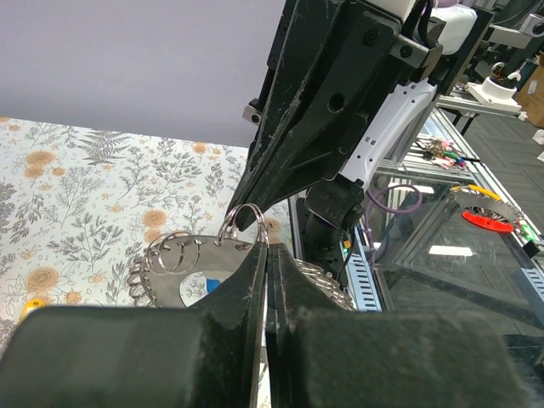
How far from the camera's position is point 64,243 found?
0.50 metres

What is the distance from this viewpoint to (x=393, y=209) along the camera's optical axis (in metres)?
0.70

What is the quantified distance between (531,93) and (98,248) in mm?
3796

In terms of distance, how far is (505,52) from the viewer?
1.13 m

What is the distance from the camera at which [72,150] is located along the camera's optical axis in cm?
65.1

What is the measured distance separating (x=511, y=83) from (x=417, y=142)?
577 millimetres

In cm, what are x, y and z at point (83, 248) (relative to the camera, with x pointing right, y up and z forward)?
(-29.0, -6.1, 49.9)

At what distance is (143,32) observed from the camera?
0.63m

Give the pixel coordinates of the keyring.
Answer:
(173, 280)

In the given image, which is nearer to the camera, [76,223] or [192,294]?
[192,294]

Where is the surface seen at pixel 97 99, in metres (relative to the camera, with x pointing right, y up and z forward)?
(-0.387, 0.238, 0.717)

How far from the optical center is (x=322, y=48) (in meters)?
0.16

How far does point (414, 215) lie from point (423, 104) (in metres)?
0.29

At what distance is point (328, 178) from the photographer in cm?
21.9

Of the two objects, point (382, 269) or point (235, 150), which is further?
point (235, 150)

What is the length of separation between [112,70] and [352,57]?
0.67 meters

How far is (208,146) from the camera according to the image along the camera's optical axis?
2.446ft

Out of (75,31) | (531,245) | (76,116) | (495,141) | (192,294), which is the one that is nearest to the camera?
(192,294)
